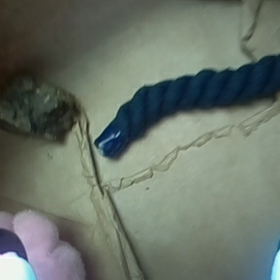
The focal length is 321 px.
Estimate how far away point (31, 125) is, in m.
0.151
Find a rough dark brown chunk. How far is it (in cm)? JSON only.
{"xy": [36, 105], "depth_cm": 15.0}
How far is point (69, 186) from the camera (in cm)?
16.6
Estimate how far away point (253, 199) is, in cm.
15.5
